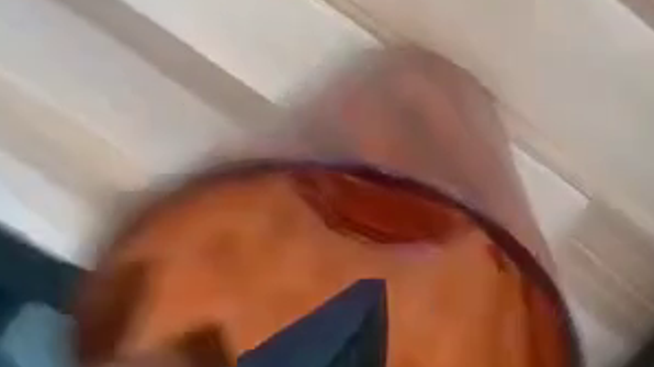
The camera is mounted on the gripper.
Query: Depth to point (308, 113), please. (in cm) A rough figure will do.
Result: I'd estimate 23 cm.
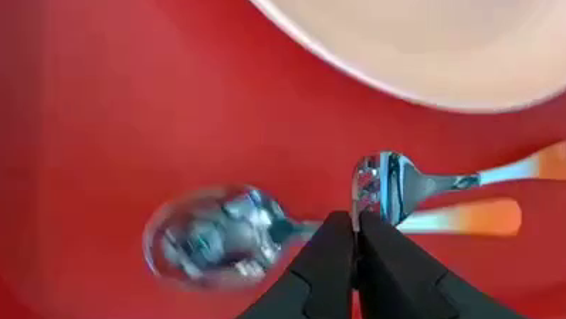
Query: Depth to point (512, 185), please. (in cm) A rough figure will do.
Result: I'd estimate 22 cm.
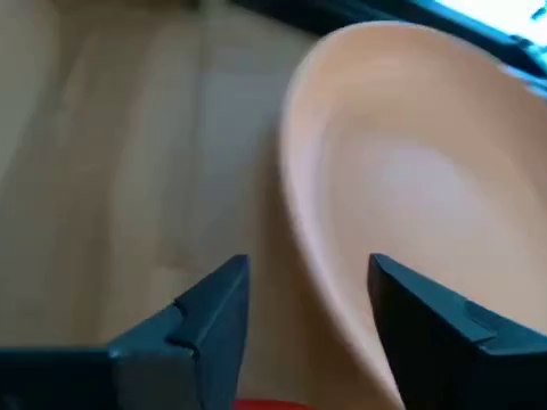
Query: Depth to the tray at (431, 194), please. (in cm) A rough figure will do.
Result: I'd estimate 22 cm.
